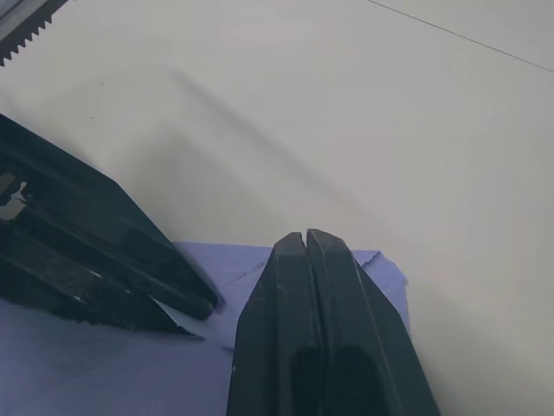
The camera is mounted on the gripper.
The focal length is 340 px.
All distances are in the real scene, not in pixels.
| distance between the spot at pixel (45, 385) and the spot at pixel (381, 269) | 3.8 in |
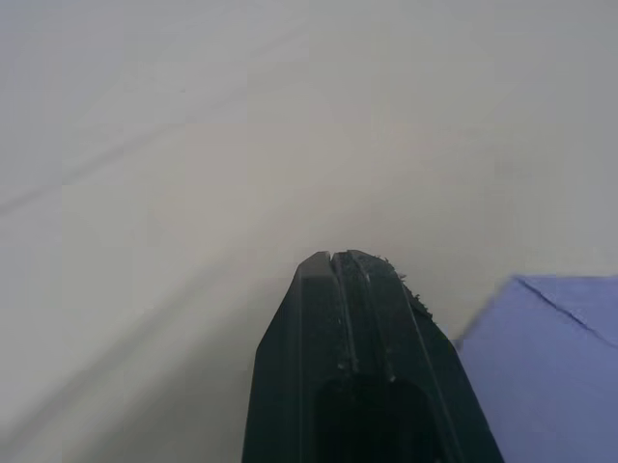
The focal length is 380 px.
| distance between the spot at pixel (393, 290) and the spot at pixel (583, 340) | 2.8 in |
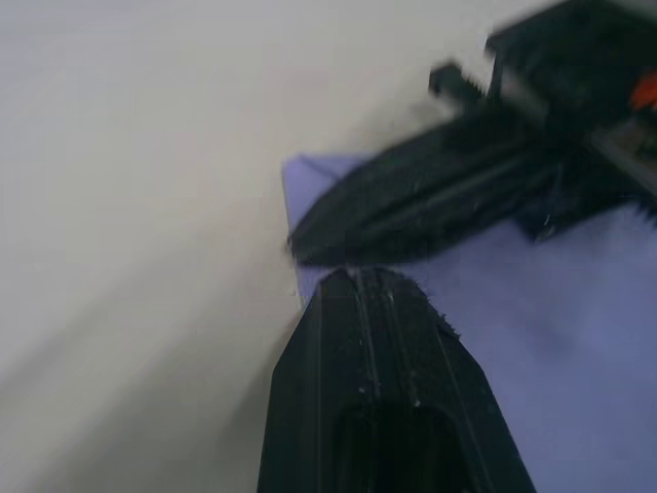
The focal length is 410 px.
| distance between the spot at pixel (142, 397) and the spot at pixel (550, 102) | 5.1 in |
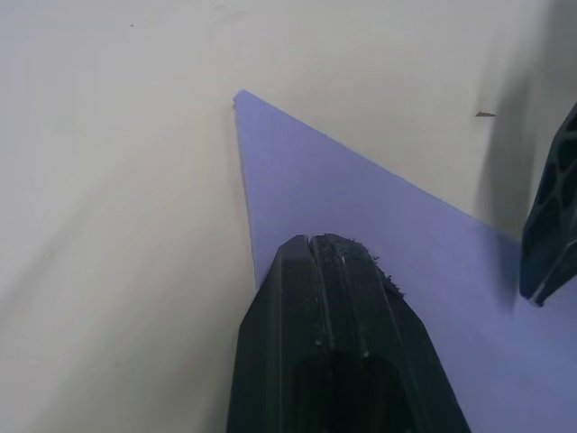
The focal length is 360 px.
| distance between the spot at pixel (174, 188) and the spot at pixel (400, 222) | 2.6 in |
